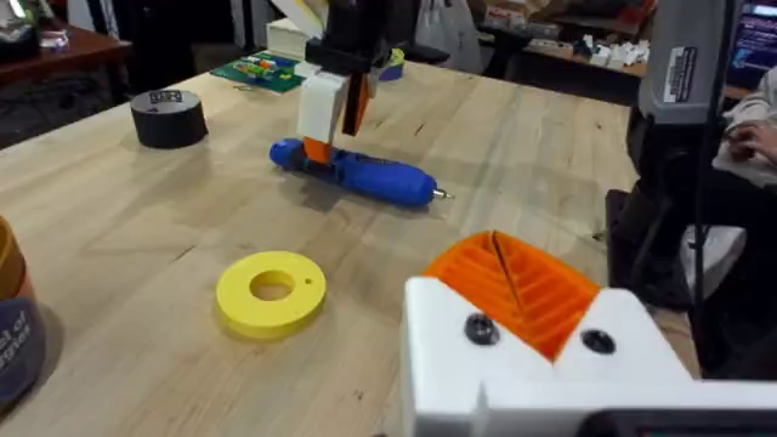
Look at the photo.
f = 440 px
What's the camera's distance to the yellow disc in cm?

37.8

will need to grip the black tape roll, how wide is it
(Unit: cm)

8.4

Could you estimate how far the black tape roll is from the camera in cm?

54.9

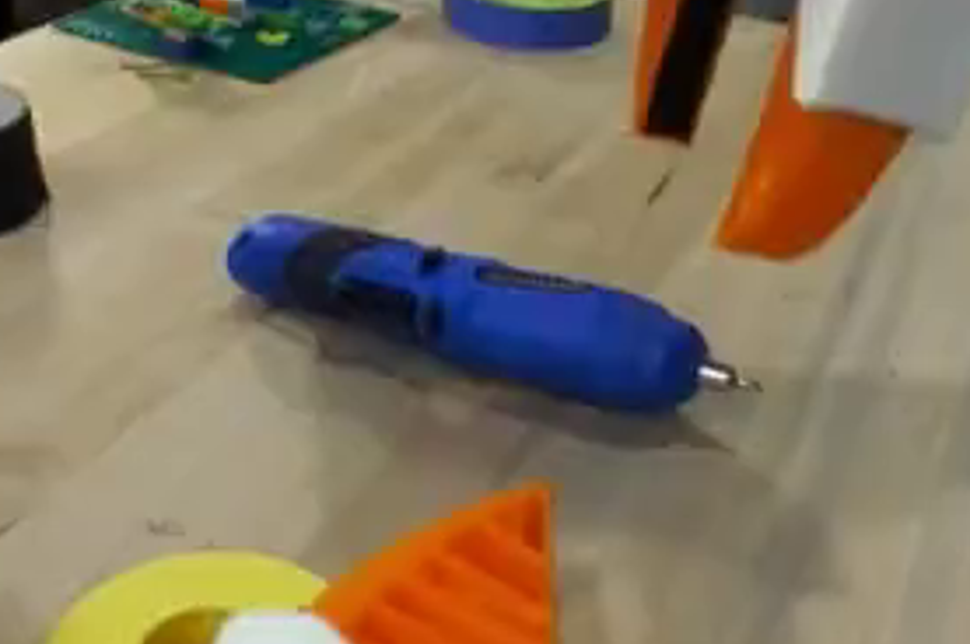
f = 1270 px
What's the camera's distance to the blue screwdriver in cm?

50.0

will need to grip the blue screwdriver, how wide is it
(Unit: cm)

4.6

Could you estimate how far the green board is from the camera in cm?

82.6

